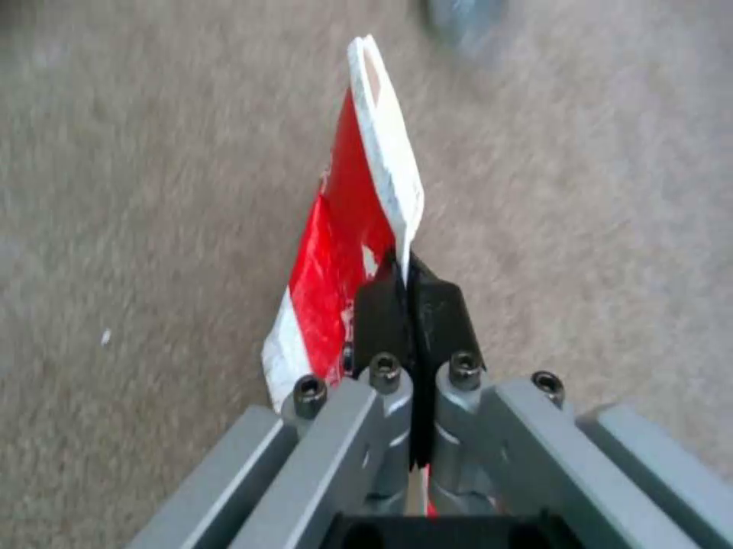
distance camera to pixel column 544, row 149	281mm.
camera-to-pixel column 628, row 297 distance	279mm.
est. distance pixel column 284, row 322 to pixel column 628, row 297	266mm.
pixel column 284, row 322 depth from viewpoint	148mm.
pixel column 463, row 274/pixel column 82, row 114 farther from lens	Pixel column 463, row 274.
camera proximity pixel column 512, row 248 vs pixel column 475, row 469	Pixel column 475, row 469.
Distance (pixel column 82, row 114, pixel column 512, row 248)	233mm.
